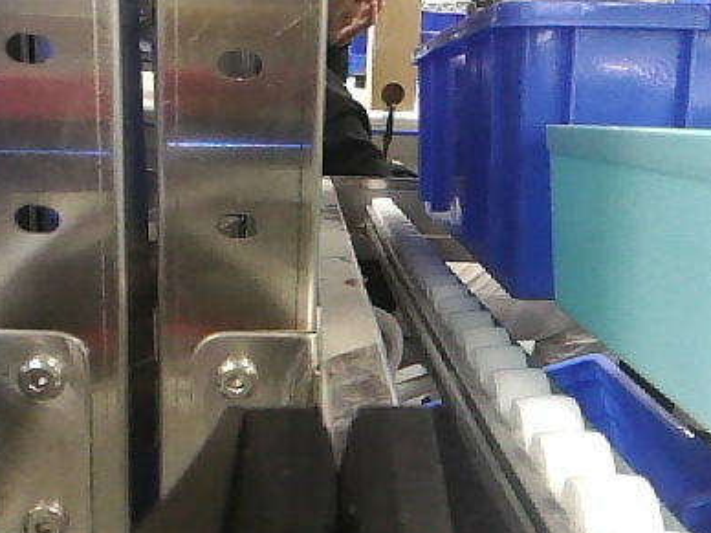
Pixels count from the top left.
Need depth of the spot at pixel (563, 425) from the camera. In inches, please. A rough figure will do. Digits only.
14
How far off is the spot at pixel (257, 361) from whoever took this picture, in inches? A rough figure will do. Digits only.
11
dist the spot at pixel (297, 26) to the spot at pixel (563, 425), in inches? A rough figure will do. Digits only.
8
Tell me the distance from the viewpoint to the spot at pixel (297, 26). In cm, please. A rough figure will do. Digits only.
25
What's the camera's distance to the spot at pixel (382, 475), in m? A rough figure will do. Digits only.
0.10
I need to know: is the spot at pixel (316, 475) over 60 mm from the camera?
yes
